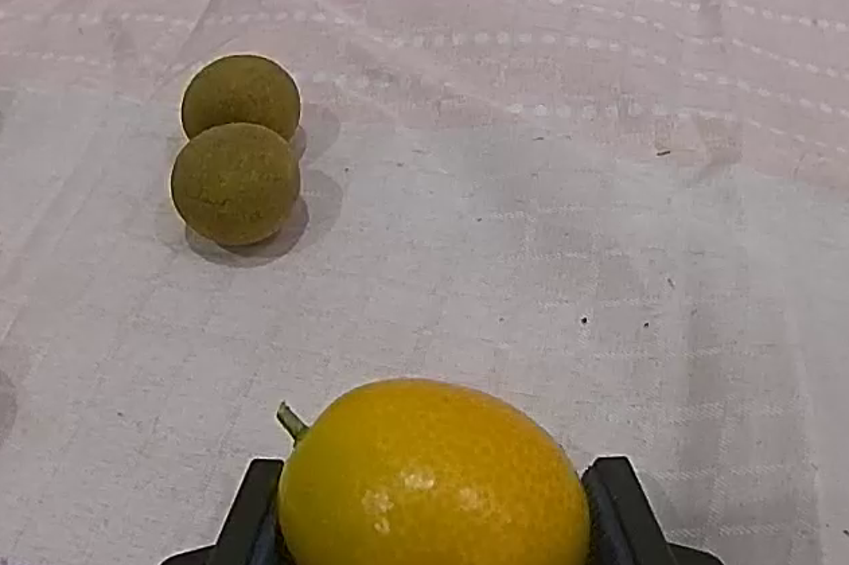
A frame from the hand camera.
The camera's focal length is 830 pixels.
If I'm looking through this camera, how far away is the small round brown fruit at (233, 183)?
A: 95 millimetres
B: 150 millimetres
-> B: 150 millimetres
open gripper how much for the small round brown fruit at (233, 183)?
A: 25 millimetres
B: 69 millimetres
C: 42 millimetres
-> A: 25 millimetres
